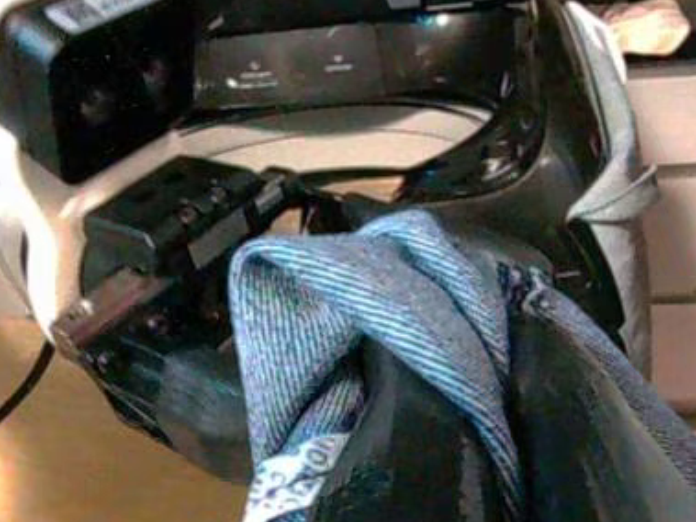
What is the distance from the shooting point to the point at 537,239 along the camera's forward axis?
40.5cm

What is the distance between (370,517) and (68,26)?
12.5 cm

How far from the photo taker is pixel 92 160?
0.176 metres

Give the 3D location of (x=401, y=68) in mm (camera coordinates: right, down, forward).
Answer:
(54, -189, 726)

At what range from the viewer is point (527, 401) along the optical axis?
72mm

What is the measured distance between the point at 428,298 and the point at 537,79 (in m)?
0.376

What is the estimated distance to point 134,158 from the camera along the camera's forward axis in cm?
18.9

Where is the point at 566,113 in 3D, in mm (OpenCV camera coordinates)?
(122, -83, 402)

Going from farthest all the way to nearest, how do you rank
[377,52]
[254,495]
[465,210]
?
[377,52]
[465,210]
[254,495]

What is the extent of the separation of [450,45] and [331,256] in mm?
642

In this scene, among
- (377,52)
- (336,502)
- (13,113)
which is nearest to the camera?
(336,502)

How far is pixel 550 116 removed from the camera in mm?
401

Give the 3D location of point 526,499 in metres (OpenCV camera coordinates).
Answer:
(0.016, 0.021, 0.065)

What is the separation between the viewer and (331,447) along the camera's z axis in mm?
84

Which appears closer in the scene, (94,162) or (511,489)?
(511,489)

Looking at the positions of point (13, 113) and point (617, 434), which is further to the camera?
point (13, 113)

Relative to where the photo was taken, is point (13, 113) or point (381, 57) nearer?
point (13, 113)

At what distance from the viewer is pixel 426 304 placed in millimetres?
82

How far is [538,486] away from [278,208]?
14.9 centimetres

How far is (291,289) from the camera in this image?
0.095m

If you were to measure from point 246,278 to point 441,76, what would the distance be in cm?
65.1

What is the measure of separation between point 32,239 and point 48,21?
0.060m

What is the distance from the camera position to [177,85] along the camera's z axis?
18.6 cm
